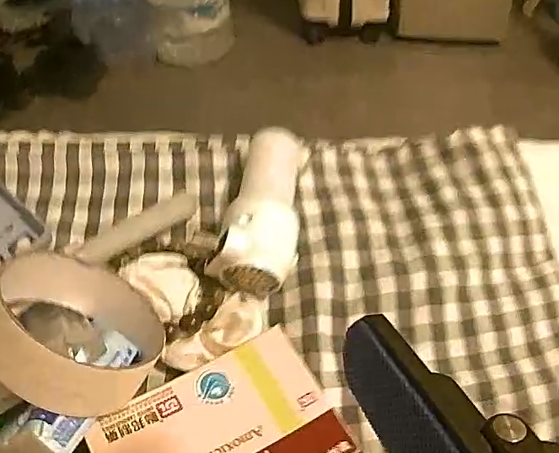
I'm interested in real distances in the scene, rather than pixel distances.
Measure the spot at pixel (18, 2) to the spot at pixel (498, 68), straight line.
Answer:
1.74 m.
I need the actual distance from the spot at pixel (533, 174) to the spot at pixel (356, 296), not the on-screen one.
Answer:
0.16 m.
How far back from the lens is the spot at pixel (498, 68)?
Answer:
1.43 m.
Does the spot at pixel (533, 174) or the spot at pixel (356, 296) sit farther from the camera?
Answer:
The spot at pixel (533, 174).
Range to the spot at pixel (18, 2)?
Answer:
1.70 m.
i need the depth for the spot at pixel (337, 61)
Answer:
1.43 m.
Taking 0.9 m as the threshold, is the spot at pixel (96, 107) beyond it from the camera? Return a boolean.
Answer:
True
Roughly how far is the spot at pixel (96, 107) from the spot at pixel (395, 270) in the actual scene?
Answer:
1.19 m.
